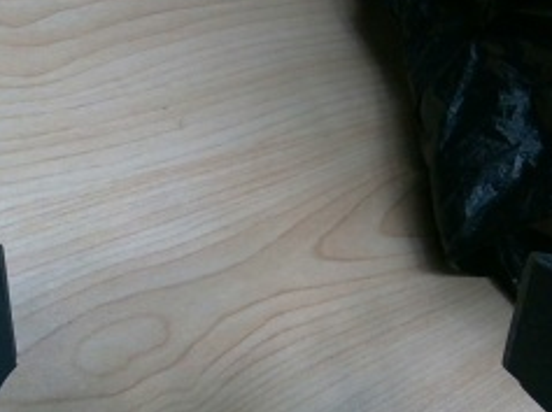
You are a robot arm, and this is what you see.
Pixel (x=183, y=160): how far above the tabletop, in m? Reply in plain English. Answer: It's 0.000m up.
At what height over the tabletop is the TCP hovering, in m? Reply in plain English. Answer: The drop is 0.025m.
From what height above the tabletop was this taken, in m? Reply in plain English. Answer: It's 0.119m up.
